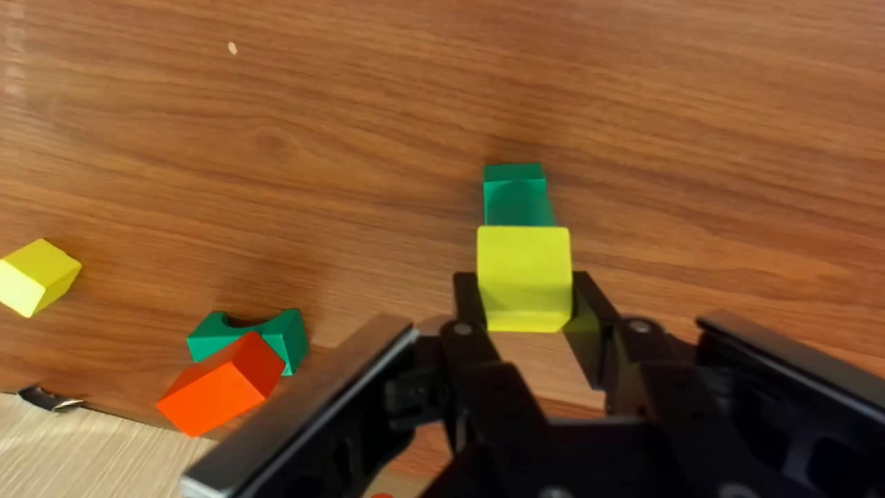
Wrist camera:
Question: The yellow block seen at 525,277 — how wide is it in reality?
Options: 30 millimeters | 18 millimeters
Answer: 30 millimeters

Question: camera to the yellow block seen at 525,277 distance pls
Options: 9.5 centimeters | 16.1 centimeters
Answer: 16.1 centimeters

